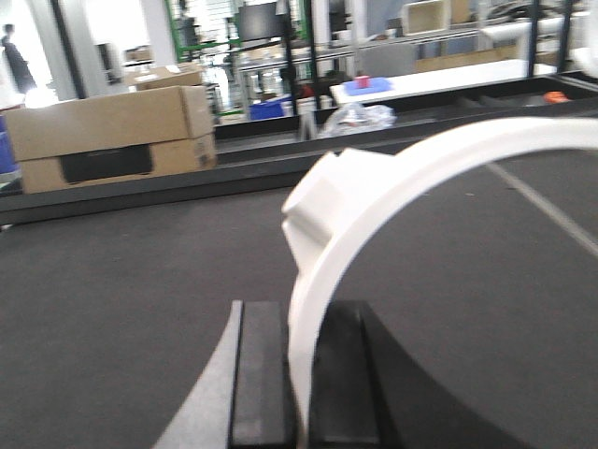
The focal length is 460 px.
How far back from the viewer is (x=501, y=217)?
35.52 inches

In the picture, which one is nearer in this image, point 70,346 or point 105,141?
point 70,346

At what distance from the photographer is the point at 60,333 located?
75.5cm

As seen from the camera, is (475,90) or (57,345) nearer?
(57,345)

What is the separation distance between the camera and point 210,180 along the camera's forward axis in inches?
45.25

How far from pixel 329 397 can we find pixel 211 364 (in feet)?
0.08

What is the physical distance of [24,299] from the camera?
0.87m

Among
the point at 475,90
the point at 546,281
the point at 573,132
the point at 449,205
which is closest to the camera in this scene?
the point at 573,132

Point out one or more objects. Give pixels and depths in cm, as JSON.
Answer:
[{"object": "PVC pipe", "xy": [374, 192], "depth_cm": 8.8}]

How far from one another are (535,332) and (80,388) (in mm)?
603

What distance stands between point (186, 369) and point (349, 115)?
1349mm

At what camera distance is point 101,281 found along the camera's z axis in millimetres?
891

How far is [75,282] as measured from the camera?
0.90m

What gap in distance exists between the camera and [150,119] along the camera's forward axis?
1124mm

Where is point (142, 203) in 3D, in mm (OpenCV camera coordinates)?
(-403, -19, 1184)

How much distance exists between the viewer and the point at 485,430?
0.229 ft

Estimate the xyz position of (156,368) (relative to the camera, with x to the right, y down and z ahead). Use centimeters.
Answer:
(-20.0, 21.7, 64.7)

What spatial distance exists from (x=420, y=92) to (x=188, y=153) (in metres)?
1.35
